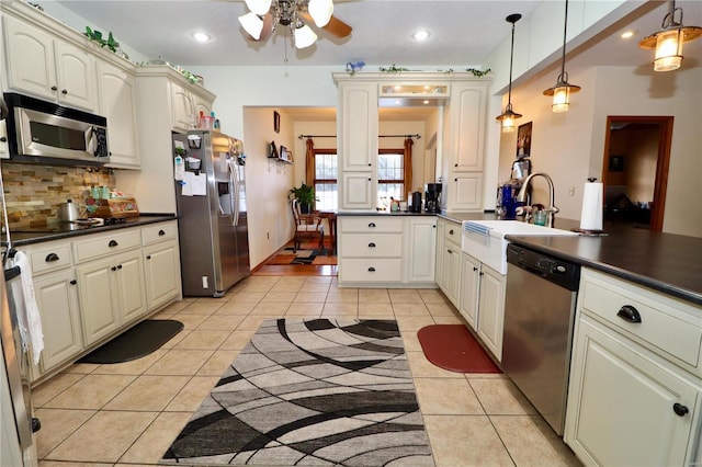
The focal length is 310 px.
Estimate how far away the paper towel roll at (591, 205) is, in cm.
185.1
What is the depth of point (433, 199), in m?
3.910
